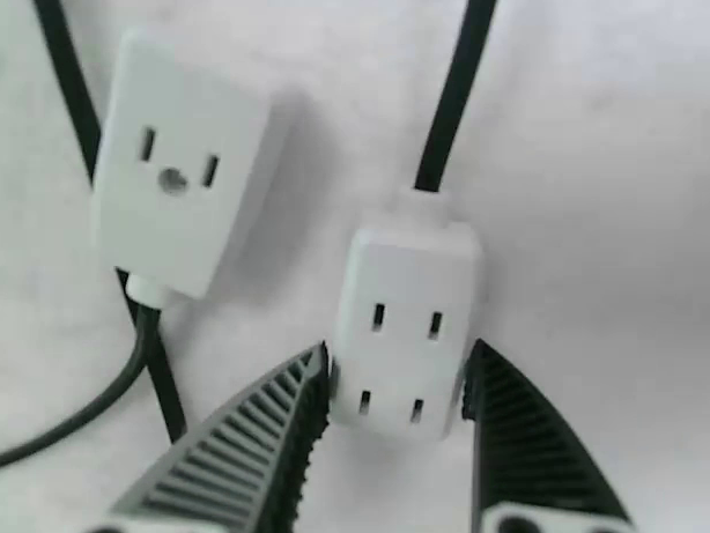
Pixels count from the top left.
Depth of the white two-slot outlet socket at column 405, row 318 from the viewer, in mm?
Looks like 111 millimeters.
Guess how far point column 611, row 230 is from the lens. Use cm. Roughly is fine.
12 centimeters from the camera.
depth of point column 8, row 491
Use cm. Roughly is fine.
Somewhere near 15 centimeters.
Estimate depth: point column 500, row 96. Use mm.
Somewhere near 106 millimeters.
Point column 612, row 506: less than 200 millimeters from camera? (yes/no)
yes
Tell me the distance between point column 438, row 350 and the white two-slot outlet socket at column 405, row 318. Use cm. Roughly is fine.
Best guess: 1 centimeter.
